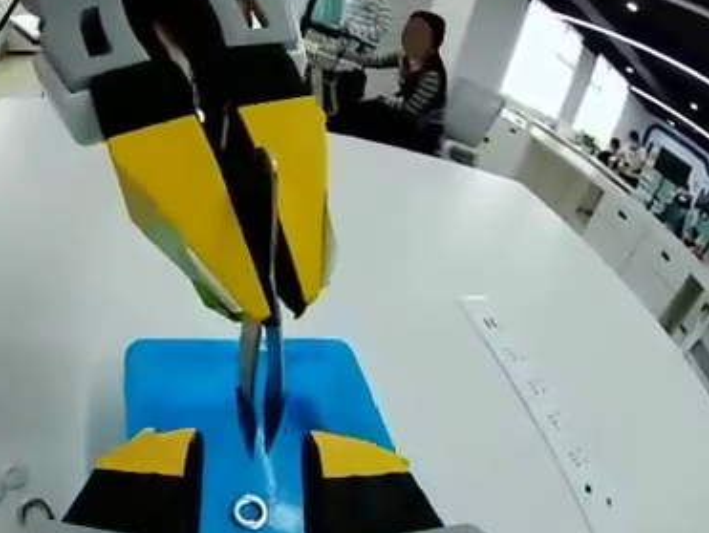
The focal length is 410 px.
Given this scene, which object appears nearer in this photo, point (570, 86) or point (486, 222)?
point (486, 222)

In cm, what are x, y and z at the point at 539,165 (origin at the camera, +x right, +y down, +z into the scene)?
(141.5, -71.4, 272.2)

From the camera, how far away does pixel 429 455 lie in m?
0.248

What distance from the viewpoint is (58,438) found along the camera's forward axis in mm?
153

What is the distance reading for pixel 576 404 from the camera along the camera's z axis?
0.354m

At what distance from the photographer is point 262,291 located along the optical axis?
0.076 meters

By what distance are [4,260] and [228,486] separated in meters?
0.232

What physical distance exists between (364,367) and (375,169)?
0.423 m

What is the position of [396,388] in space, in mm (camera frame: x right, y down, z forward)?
(33, 88, 286)

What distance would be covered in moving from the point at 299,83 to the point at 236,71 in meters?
0.016

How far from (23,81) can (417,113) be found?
3091 millimetres

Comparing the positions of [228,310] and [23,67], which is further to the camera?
[23,67]

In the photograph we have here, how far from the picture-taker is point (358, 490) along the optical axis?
0.081m

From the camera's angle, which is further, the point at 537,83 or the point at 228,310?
the point at 537,83

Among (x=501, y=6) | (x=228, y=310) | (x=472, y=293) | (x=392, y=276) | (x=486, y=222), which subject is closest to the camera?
(x=228, y=310)

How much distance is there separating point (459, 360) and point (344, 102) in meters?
2.254

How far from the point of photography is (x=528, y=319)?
0.444 meters

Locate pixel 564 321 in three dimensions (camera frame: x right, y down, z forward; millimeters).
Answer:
(283, 72, 480)

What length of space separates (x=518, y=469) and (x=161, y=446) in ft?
0.904

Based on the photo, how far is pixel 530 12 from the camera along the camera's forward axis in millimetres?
4022

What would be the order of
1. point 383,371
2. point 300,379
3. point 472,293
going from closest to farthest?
point 300,379
point 383,371
point 472,293

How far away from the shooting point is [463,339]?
366mm

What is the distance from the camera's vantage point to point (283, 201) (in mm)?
83
